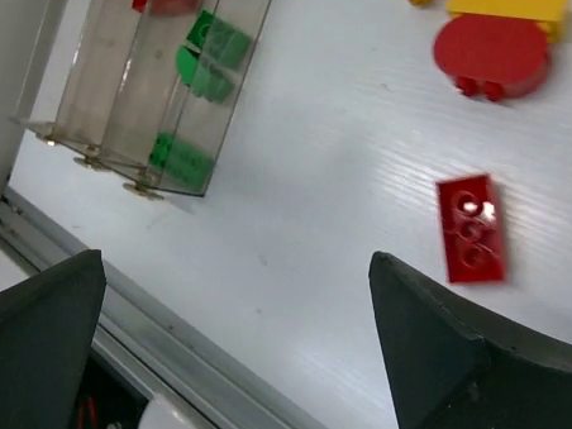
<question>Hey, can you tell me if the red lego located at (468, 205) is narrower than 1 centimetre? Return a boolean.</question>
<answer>false</answer>
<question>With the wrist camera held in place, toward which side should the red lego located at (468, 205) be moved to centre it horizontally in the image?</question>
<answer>left</answer>
